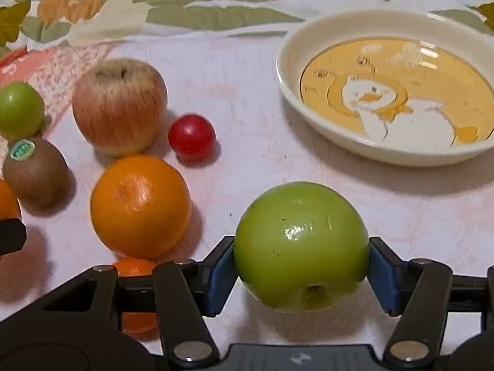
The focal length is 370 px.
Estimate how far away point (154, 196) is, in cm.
17.6
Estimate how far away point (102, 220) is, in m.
0.172
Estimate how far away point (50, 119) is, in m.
0.292
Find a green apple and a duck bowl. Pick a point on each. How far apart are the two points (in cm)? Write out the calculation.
Green apple: pixel (300, 241), depth ≈ 11.6 cm
Duck bowl: pixel (399, 88), depth ≈ 28.7 cm
Offset in the image plane ≈ 11.5 cm
Depth offset = 28.7 − 11.6 = 17.1 cm
Straight-line distance = √(offset in the image plane² + depth offset²) = √(11.5² + 17.1²) = 20.6 cm
